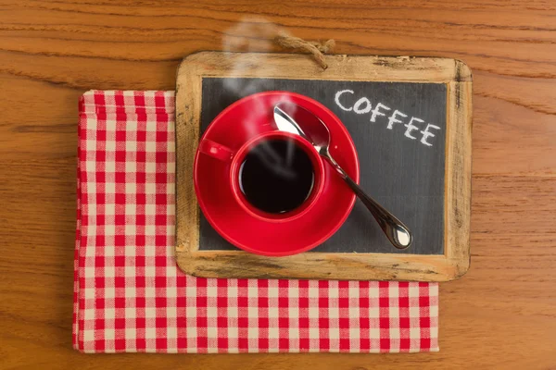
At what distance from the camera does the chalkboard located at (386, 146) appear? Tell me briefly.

The chalkboard located at (386, 146) is at a depth of 67.9 centimetres.

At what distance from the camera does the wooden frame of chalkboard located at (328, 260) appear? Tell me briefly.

The wooden frame of chalkboard located at (328, 260) is at a depth of 68.1 centimetres.

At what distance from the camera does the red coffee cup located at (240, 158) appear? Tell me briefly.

The red coffee cup located at (240, 158) is at a depth of 63.1 centimetres.

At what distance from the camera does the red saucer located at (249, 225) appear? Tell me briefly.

The red saucer located at (249, 225) is at a depth of 65.2 centimetres.

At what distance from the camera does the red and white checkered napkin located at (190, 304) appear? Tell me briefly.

The red and white checkered napkin located at (190, 304) is at a depth of 68.7 centimetres.

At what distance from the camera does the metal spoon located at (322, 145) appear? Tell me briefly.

The metal spoon located at (322, 145) is at a depth of 64.8 centimetres.

